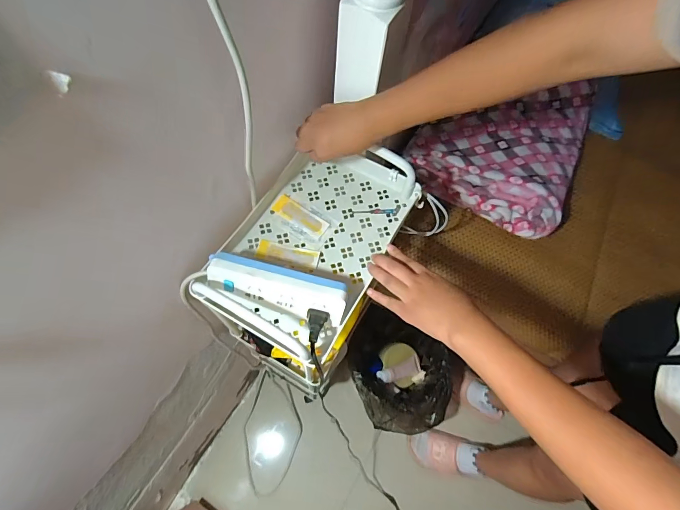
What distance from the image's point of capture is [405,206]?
56.6cm

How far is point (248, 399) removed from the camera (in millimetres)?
1145

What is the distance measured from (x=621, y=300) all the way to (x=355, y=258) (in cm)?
61.0

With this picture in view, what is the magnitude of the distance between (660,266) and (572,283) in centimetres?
22.4

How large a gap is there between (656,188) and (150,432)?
1.227 meters

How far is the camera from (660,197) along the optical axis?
2.850 ft

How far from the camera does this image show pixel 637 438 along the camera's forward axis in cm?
27.3

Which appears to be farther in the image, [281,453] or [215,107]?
[281,453]

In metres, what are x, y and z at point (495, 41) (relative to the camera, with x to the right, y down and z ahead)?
(0.140, -0.192, 0.326)

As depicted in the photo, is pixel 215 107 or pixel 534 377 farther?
pixel 215 107

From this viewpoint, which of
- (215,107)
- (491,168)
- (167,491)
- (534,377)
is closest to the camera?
(534,377)

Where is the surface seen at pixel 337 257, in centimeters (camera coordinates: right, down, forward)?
(-0.4, 0.4, 53.0)

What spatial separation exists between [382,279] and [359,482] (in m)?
0.825

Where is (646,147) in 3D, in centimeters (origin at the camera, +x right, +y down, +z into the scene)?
(76.4, -26.8, 90.3)

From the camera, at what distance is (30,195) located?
9.80 inches

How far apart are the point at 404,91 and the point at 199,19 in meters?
0.210

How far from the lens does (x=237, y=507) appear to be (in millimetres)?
969

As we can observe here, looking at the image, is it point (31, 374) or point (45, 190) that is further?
point (31, 374)

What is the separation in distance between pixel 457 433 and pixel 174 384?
888 mm

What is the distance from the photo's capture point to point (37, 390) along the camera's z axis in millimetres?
343

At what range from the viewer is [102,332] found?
1.277 ft

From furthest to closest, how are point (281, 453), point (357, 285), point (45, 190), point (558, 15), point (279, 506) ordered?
1. point (281, 453)
2. point (279, 506)
3. point (357, 285)
4. point (558, 15)
5. point (45, 190)

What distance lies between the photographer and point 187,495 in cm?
100.8
